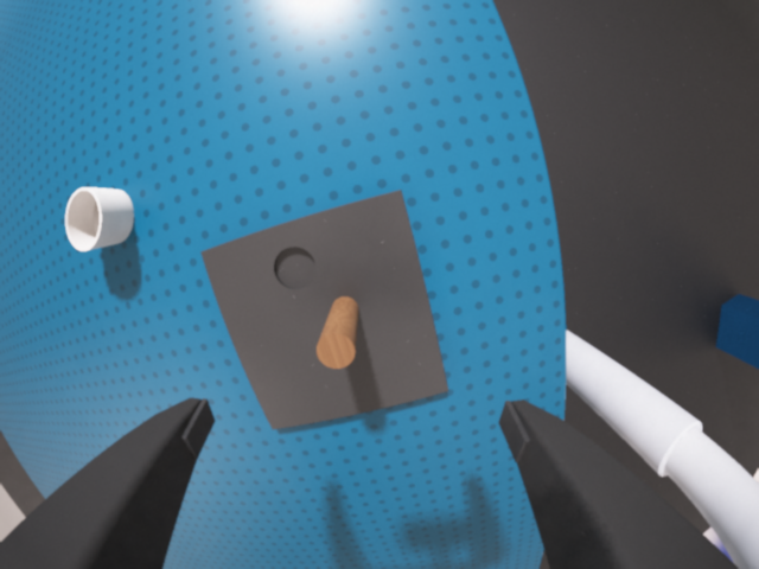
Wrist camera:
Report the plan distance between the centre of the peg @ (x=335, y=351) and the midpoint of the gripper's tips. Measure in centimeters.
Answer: About 1.1 cm
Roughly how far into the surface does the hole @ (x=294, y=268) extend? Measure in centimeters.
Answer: About 0.5 cm
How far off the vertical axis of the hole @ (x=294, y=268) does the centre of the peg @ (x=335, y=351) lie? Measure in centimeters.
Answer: About 4.1 cm
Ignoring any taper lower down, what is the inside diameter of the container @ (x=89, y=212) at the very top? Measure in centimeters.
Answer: About 4.1 cm
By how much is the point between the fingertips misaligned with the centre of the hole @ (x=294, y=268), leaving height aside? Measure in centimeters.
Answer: About 5.2 cm
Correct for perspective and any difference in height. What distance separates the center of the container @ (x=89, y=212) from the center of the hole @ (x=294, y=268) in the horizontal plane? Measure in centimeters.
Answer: About 15.9 cm
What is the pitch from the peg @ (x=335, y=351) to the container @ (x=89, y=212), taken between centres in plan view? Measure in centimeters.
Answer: About 19.7 cm
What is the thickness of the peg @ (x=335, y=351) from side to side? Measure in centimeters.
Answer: About 1.7 cm
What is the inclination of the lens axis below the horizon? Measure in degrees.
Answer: About 78 deg
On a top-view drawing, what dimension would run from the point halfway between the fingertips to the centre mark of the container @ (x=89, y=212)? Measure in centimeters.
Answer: About 20.8 cm
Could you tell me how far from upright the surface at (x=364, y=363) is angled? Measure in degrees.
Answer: About 90 deg
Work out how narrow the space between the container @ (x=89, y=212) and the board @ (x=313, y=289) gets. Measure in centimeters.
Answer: About 7.1 cm
